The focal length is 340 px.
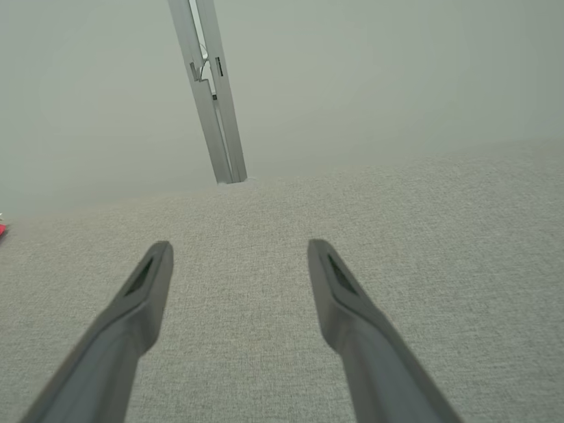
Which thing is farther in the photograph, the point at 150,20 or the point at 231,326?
the point at 150,20

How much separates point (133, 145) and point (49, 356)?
597mm

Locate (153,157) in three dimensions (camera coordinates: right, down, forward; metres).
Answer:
(-0.296, -0.128, 0.757)

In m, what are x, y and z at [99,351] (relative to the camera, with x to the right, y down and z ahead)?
(-0.037, 0.029, 0.064)

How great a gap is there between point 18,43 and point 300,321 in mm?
795

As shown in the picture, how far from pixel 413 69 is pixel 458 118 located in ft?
0.456

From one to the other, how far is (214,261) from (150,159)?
0.543m

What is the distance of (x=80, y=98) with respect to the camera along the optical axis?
0.684 meters

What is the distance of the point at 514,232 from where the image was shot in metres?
0.303

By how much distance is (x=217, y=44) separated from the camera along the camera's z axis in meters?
0.648

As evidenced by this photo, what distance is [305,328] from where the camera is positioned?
0.236 metres

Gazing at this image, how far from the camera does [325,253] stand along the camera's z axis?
0.103m

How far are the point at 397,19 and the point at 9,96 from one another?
811 mm

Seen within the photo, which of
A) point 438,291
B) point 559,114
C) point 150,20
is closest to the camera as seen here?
point 438,291

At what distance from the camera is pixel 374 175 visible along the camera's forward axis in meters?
0.434

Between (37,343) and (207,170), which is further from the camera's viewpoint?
(207,170)

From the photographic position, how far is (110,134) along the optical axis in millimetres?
726

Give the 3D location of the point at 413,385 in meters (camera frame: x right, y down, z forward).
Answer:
(0.025, 0.033, 0.067)

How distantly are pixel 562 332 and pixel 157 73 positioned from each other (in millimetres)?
708

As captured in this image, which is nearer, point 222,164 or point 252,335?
point 252,335

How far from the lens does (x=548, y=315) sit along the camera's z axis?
9.13 inches

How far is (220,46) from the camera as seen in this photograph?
25.63 inches

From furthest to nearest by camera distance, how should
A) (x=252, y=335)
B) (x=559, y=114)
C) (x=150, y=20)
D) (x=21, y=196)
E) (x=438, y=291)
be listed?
(x=21, y=196) > (x=559, y=114) > (x=150, y=20) > (x=438, y=291) > (x=252, y=335)
